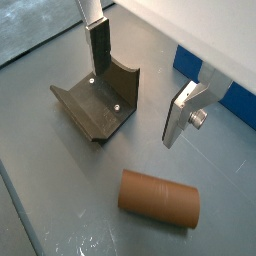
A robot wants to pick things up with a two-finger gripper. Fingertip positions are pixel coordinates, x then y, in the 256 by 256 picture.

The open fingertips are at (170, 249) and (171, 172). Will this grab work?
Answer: Yes

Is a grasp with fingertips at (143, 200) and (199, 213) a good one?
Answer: No

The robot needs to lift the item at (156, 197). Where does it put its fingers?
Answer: [[152, 233], [157, 176]]

